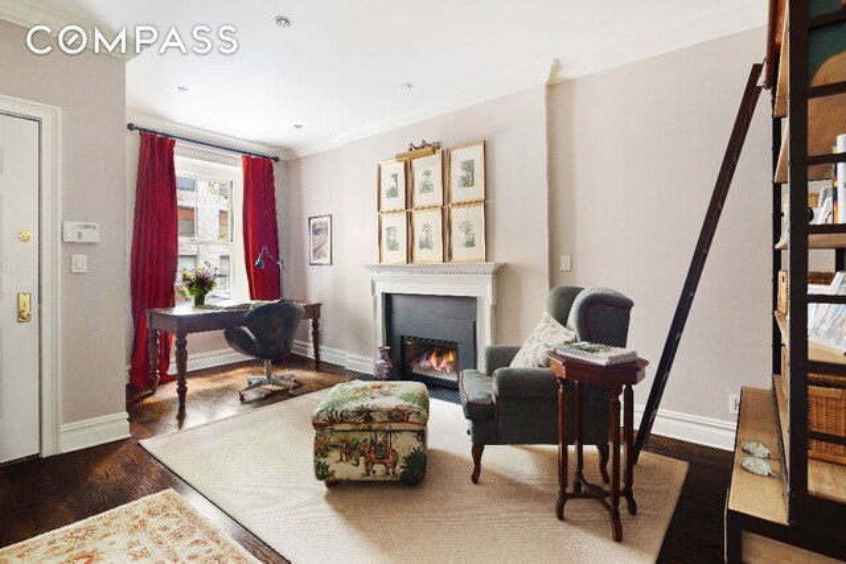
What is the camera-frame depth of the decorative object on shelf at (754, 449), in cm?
163.5
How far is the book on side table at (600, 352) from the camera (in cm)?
186.8
